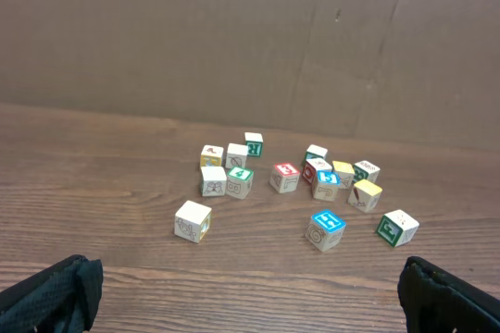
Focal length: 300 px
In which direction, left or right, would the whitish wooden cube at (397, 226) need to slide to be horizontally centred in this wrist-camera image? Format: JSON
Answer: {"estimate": "left"}
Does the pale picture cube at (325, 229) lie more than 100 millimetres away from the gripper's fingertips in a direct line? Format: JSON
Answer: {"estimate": true}
